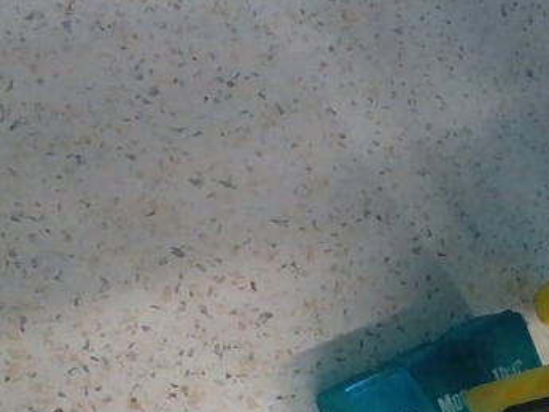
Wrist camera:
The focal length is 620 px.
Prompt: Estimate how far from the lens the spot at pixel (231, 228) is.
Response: 223 mm

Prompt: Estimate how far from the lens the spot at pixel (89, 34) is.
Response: 220 mm

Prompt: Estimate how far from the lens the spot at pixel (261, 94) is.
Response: 239 mm

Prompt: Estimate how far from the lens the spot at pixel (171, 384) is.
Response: 203 mm

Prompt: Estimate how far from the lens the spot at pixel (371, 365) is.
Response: 231 mm

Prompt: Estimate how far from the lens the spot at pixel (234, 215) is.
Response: 224 mm

